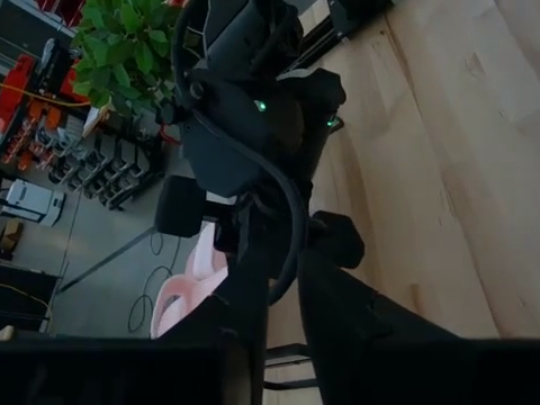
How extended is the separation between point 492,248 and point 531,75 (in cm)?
22.5

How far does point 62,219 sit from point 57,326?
183.4cm

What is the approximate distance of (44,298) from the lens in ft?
12.169

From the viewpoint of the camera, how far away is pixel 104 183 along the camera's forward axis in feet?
11.072

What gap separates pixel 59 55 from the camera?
327.6 centimetres

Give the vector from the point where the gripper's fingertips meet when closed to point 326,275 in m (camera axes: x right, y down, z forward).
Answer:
(0.010, -0.003, -0.023)

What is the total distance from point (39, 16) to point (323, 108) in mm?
5948

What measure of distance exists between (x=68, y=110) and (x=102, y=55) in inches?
105.71

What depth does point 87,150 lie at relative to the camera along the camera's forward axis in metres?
3.052

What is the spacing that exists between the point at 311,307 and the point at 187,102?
17.5 cm

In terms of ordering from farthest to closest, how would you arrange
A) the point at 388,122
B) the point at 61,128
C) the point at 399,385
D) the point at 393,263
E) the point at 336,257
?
the point at 61,128
the point at 388,122
the point at 393,263
the point at 336,257
the point at 399,385

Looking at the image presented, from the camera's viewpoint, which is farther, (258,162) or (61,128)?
(61,128)

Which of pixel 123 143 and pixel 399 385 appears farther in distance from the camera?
pixel 123 143

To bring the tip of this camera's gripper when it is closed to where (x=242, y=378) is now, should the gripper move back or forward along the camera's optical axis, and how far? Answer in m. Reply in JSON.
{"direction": "back", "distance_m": 0.056}

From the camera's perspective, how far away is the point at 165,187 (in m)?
0.309

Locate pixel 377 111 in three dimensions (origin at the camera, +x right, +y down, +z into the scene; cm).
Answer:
(18.0, -15.3, 62.6)

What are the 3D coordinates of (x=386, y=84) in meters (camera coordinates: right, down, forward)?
(0.198, -0.201, 0.635)

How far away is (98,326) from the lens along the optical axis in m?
2.948

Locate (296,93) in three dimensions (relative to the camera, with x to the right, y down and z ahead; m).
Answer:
(0.019, -0.080, 0.272)

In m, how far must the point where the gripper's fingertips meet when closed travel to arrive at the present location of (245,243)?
0.181

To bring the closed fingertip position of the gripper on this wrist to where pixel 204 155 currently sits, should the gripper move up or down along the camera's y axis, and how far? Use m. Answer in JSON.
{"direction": "up", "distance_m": 0.051}

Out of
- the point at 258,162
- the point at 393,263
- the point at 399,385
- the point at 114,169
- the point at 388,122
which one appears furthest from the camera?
the point at 114,169

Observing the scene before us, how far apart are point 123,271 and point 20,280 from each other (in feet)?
5.237

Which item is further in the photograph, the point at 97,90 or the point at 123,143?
the point at 123,143

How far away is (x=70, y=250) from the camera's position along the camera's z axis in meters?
4.312

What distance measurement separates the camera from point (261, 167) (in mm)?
223

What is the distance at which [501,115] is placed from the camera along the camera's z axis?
0.477 meters
